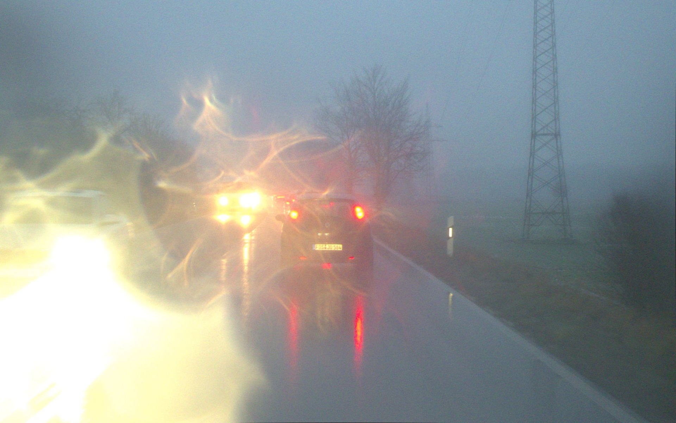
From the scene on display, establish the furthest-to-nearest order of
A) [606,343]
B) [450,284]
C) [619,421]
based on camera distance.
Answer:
[450,284] > [606,343] > [619,421]

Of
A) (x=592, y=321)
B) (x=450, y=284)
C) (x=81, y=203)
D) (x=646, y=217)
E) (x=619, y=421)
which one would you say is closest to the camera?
(x=619, y=421)

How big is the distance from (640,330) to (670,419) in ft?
14.4

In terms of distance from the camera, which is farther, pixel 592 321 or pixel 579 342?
pixel 592 321

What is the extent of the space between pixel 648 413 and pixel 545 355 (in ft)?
9.49

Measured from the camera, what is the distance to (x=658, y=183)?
800 inches

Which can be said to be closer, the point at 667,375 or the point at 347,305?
the point at 667,375

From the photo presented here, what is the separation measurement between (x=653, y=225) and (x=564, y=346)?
8.86 m

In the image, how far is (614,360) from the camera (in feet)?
35.1

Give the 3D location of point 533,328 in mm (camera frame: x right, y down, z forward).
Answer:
(2199, 1336, 13446)

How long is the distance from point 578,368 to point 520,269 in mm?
9614

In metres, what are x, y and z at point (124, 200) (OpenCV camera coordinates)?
(-3.26, -0.11, 18.64)

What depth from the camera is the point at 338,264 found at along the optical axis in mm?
20463

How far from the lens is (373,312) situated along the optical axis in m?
20.4

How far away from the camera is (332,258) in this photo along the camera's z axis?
806 inches

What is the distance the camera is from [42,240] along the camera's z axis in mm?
16655

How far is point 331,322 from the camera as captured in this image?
20496 millimetres

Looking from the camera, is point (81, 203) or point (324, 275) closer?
point (81, 203)

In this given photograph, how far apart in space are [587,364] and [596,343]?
0.88m

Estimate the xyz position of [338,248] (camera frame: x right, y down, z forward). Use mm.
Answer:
(47, 698, 20507)

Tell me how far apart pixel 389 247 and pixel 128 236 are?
4932mm

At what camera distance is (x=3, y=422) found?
26.1 ft

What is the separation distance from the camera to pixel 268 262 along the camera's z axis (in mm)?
20443
